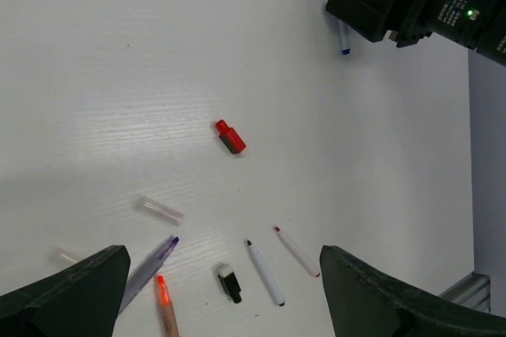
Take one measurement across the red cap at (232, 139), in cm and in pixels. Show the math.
True size ≈ 3.4 cm
Edges: (218, 122), (241, 151)
Apparent size = sqrt((241 - 218)^2 + (151 - 122)^2) = 37 px
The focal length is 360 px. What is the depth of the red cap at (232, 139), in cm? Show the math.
Distance = focal length * true size / apparent size = 360 * 3.4 / 37 = 33.1 cm
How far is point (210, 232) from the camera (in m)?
0.336
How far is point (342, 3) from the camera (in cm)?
37.3
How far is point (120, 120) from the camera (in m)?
0.281
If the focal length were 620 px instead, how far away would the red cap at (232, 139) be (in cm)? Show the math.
Distance = focal length * true size / apparent size = 620 * 3.4 / 37 = 57.0 cm
